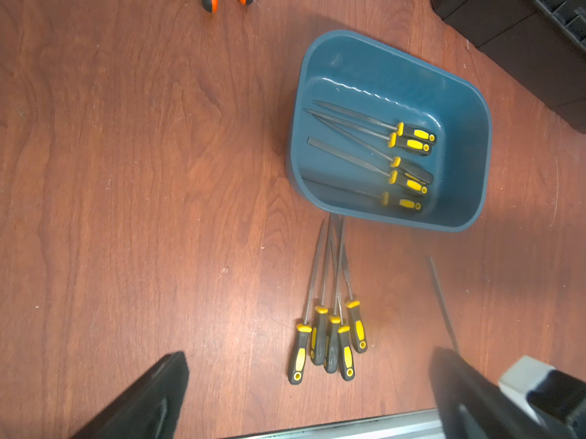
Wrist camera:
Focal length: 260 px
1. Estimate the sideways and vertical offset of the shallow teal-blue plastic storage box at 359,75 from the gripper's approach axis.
Right by 5.8 cm / up by 7.8 cm
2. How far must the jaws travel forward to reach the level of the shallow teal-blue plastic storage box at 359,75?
28.7 cm
